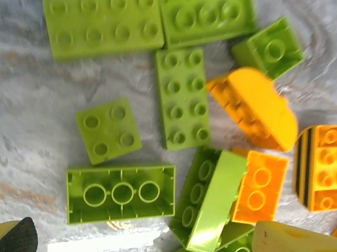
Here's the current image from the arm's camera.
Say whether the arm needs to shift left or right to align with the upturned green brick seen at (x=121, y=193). Left.
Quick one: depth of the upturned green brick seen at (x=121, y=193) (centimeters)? About 15.6 centimeters.
